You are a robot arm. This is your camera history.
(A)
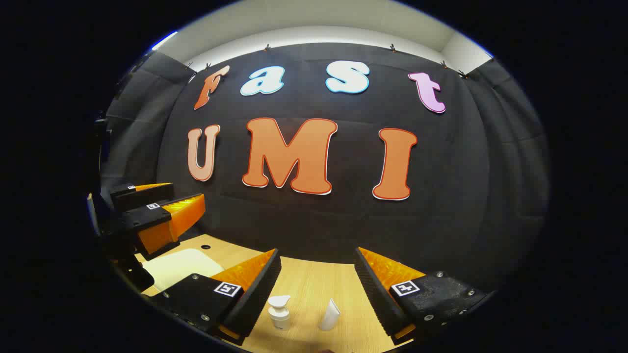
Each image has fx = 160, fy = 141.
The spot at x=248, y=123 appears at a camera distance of 0.604 metres.
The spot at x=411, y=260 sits 0.584 metres from the camera.
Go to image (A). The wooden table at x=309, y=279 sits 0.514 metres from the camera.
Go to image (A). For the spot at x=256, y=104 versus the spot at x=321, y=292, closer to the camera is the spot at x=321, y=292.
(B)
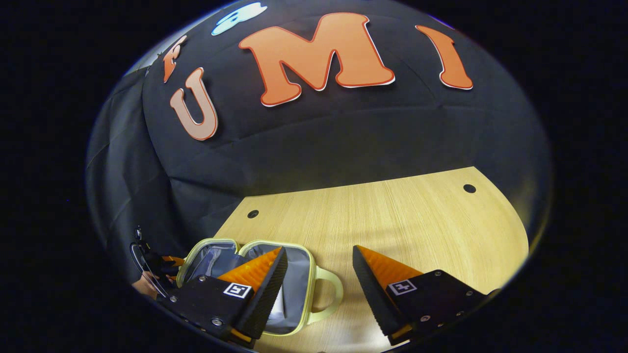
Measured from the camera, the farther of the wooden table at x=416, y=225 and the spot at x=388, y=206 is the spot at x=388, y=206.
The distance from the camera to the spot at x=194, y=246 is 0.367 metres.
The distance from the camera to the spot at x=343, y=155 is 0.495 metres.
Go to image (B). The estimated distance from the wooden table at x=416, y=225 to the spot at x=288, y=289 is 0.386 metres.
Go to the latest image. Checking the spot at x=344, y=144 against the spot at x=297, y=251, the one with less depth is the spot at x=297, y=251.
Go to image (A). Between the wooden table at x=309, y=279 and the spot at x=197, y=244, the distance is 0.597 metres.
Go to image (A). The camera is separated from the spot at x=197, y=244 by 0.581 metres.
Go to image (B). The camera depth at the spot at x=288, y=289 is 0.287 metres.
